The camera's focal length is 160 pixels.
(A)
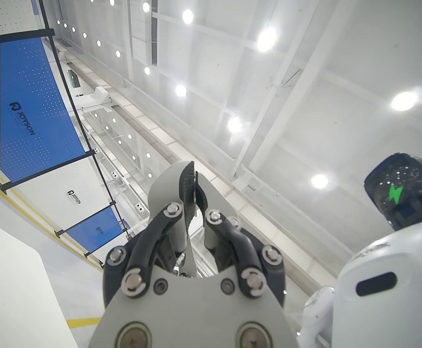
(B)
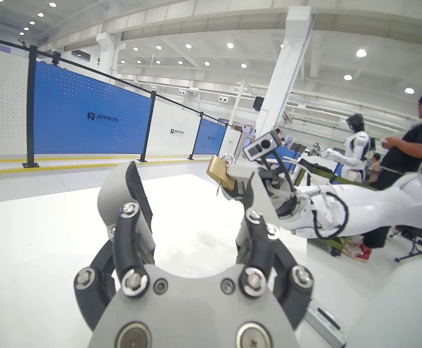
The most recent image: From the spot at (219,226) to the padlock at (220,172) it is 0.317 m.
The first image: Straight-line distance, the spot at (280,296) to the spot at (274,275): 0.008 m.
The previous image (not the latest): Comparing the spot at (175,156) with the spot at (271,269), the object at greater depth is the spot at (175,156).
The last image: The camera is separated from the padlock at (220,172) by 0.212 m.
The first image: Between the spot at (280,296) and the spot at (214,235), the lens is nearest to the spot at (280,296).
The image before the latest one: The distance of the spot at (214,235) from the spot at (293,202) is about 4.650 m.
